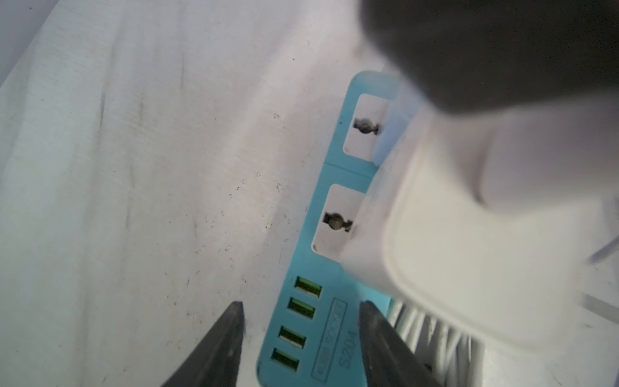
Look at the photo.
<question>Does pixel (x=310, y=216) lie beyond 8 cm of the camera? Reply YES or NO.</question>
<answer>YES</answer>
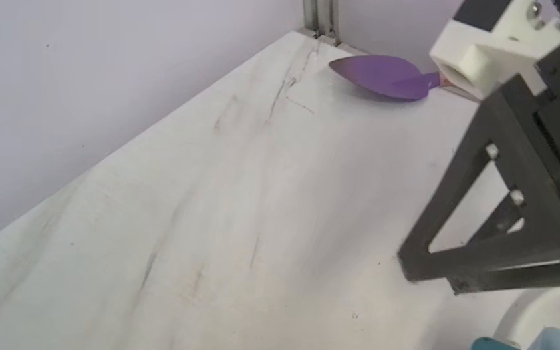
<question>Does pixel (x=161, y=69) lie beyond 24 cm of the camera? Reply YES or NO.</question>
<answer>YES</answer>
